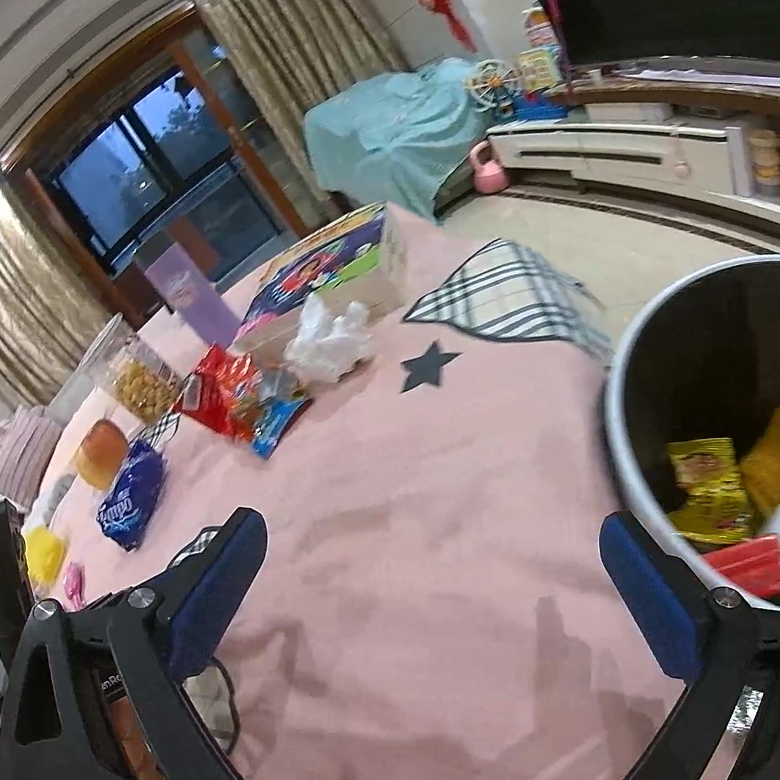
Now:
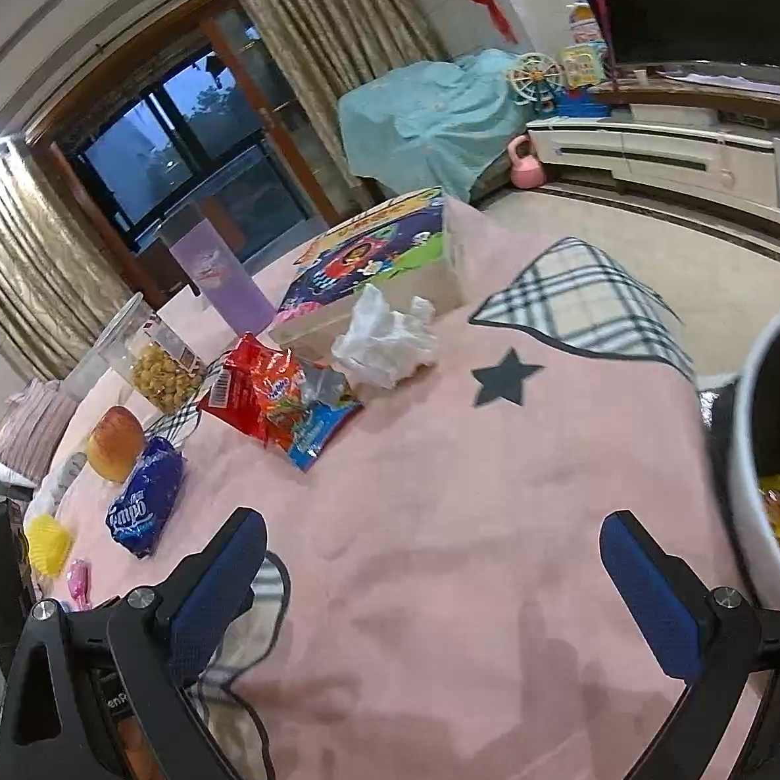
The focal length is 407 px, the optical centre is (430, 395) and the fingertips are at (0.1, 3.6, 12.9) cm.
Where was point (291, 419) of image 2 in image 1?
[253, 415]
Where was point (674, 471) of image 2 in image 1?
[562, 433]
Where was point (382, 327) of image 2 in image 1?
[323, 330]
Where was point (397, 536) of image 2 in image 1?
[340, 510]
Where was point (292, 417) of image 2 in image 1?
[253, 413]
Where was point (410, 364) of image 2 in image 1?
[349, 360]
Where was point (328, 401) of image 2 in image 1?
[283, 397]
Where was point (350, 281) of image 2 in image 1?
[302, 293]
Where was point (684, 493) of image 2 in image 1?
[569, 451]
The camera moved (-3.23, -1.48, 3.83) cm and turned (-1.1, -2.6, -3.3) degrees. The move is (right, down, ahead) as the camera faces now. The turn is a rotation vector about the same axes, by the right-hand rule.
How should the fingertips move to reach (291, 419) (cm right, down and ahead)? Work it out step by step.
Same point in image 1: (253, 415)
Lens distortion: small
Corrected for the turn = (253, 415) rotated by (1.1, 2.6, 3.3) degrees = (274, 397)
Shift in y = 397 - 419 = -22 px
Pixels from centre = 397 - 395 = 2 px
Depth = (focal length × move down - pixels from centre × move ahead) / shift = (407 × (-1.48) - 2 × 3.83) / (-22) = (-602.36 - 7.66) / (-22) = -610.02 / (-22) = 27.7 cm
Right of the camera ≈ -9.9 cm
Down from the camera ≈ 1.8 cm
Offset = (right, down, depth) - fingertips = (-9.9, 1.8, 27.7) - (0.1, 3.6, 12.9) = (-10.0, -1.8, 14.8) cm
Between the fingers? no
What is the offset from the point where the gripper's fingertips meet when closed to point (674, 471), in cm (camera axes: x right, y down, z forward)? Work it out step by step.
Same point in image 1: (562, 433)
Lens distortion: too large to triangulate
Estimated depth ≈ 15.0 cm
Right of the camera ≈ 10.5 cm
Down from the camera ≈ 3.3 cm
Offset = (right, down, depth) - fingertips = (10.5, 3.3, 15.0) - (0.1, 3.6, 12.9) = (10.4, -0.3, 2.1) cm
Between the fingers? no
